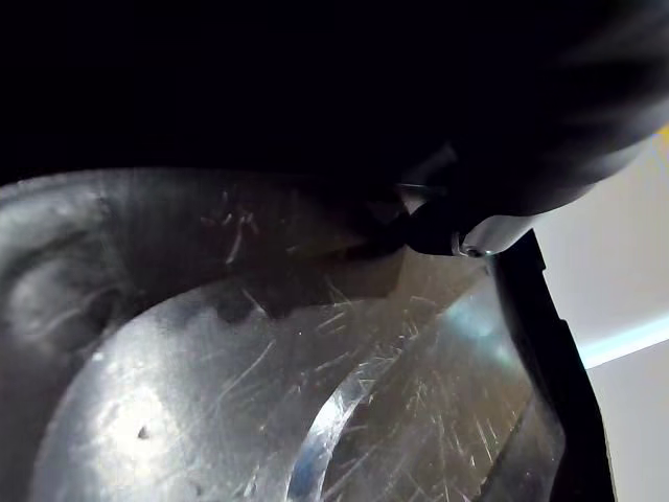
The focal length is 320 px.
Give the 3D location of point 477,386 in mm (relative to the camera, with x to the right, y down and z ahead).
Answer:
(54, 50, 127)

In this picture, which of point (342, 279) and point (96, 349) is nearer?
point (96, 349)

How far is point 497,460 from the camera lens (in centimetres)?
12.3

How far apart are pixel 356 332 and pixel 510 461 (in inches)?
3.57

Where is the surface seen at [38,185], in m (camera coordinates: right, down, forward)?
(-0.063, -0.016, 0.065)

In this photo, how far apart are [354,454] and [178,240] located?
0.074 meters

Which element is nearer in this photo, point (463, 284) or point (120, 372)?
point (120, 372)

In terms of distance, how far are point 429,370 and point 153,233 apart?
9.6cm

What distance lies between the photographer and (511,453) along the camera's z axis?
13.0cm

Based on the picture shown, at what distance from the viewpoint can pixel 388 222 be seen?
119 mm

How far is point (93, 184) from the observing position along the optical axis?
71 mm

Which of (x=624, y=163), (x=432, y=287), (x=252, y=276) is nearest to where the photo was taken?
(x=624, y=163)

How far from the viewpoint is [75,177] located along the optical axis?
6.9cm

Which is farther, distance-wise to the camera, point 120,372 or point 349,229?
point 349,229

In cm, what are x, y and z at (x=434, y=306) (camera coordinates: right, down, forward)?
(3.6, 1.8, 12.3)

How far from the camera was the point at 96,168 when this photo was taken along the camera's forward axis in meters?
0.072

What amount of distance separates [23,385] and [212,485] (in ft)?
0.137

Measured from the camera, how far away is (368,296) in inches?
4.11

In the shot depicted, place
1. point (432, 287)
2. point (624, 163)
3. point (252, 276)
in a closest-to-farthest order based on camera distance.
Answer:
1. point (624, 163)
2. point (252, 276)
3. point (432, 287)

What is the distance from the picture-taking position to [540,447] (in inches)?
5.60

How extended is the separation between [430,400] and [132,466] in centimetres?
8.6

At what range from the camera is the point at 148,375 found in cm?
6.9

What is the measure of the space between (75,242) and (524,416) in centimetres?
17.3
